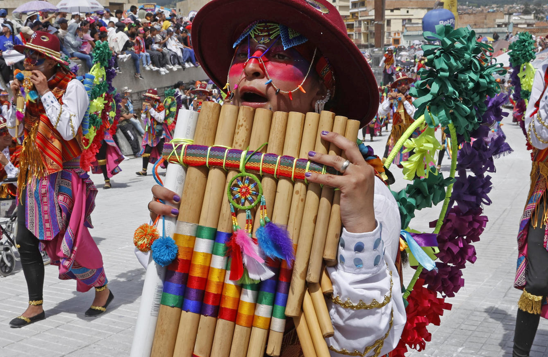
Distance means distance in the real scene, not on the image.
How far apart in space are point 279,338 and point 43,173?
4.24 meters

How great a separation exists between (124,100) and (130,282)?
37.7 feet

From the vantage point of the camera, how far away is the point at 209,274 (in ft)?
5.74

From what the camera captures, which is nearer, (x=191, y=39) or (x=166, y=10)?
(x=191, y=39)

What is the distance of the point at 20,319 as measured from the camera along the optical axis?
5.56 m

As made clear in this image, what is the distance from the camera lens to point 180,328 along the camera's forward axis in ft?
5.72

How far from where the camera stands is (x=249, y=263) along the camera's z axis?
1690 millimetres

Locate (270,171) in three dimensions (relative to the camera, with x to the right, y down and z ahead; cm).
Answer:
(-1, -2, 173)

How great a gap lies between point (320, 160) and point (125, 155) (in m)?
18.5

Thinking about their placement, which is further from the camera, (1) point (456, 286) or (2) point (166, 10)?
(2) point (166, 10)

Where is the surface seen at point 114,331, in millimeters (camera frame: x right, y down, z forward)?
(-1388, 1339, 5408)

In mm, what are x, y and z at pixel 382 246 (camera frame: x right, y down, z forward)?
(296, 186, 1689)

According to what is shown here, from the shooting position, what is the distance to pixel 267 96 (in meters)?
1.94

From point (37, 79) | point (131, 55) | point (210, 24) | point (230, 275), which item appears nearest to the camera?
point (230, 275)

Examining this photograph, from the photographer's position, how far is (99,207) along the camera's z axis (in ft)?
36.8

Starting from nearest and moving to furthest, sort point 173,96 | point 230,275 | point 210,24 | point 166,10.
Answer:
point 230,275 → point 210,24 → point 173,96 → point 166,10

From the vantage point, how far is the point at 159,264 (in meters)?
1.75

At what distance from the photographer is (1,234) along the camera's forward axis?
737 centimetres

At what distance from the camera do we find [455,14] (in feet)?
17.0

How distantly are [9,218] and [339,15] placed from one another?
6.55 metres

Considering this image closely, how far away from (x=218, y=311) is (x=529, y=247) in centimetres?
301

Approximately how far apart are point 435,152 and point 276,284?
804 millimetres

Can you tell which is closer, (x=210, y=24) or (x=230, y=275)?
(x=230, y=275)
